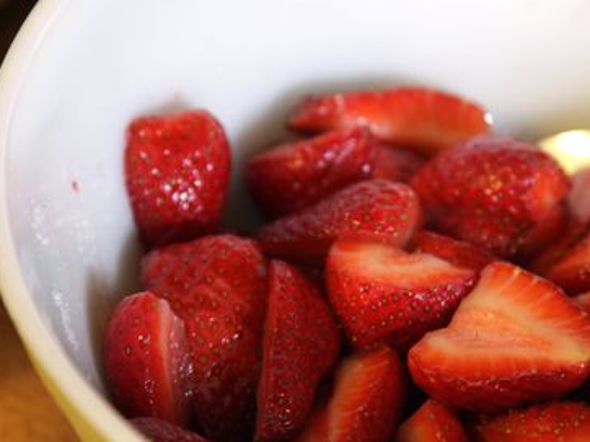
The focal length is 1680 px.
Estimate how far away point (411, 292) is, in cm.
33.2
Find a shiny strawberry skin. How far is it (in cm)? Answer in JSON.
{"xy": [395, 116], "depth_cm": 38.8}
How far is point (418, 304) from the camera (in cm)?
33.3
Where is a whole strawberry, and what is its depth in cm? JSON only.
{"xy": [176, 175], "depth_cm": 34.2}
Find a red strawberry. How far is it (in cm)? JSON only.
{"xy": [215, 325], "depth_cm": 32.1}
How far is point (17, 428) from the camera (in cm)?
33.1
